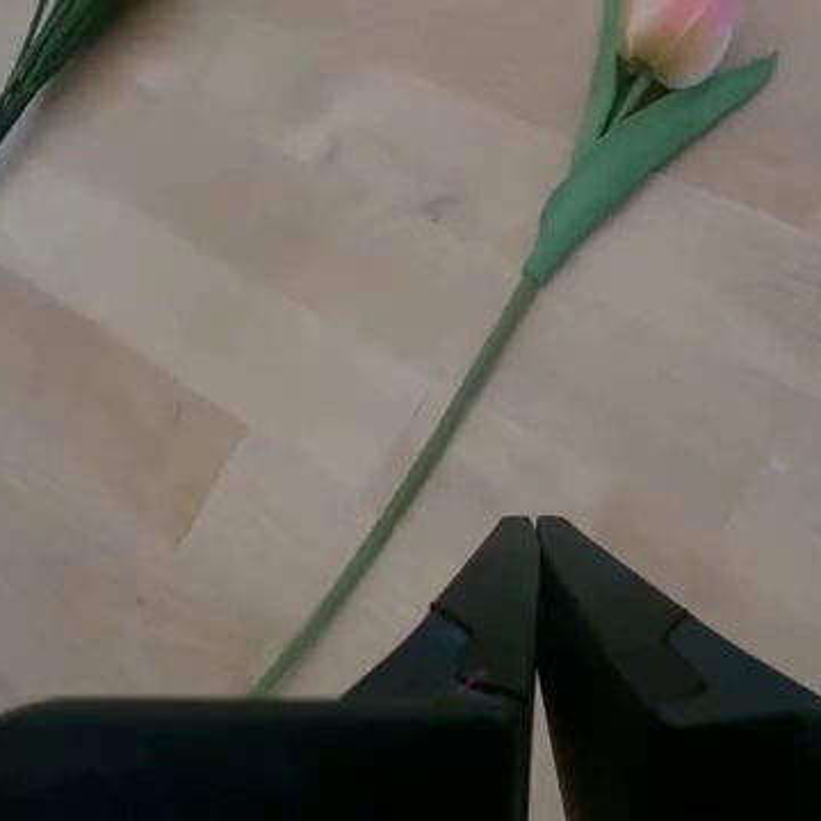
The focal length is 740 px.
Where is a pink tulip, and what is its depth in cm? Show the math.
Location: (676, 35)
Edge pixels: (619, 44), (728, 44)
Apparent span = 728 - 619 = 109 px
True span ~ 3.2 cm
Distance from the camera = focal length * true span / apparent span = 740 * 3.2 / 109 = 21.7 cm
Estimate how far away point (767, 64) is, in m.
0.23
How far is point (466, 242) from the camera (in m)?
0.25
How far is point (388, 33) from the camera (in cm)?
28.0
